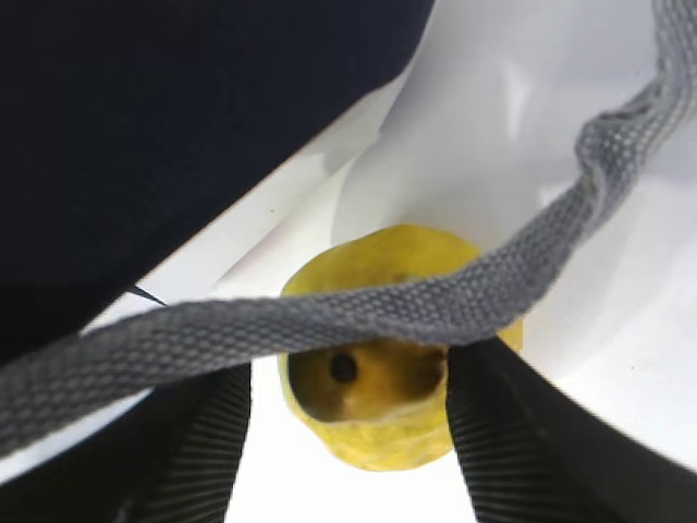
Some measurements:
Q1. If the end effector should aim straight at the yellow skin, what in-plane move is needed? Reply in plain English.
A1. I'd say 0.007 meters to the right and 0.005 meters down.

